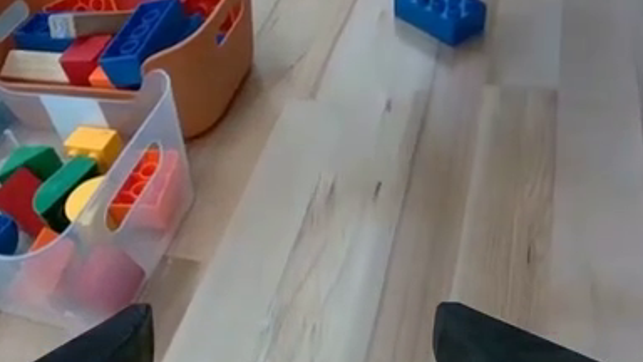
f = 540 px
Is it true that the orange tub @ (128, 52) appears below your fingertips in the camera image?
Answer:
no
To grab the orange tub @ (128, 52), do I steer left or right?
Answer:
left
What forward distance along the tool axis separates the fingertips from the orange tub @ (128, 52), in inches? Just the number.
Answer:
10.1
